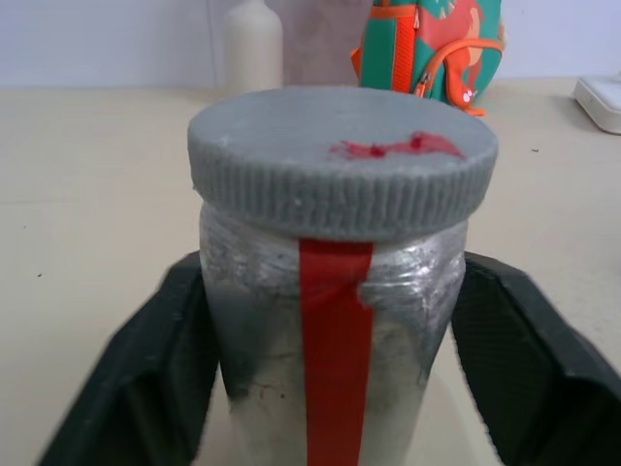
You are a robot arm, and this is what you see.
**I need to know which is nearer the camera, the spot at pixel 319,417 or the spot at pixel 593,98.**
The spot at pixel 319,417.

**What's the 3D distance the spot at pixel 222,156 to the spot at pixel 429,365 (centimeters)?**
5 cm.

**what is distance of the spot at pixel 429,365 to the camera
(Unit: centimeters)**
7 cm.

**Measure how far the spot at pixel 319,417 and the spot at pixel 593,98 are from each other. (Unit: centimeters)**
56 cm.

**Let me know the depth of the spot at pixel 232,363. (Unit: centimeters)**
7 cm.

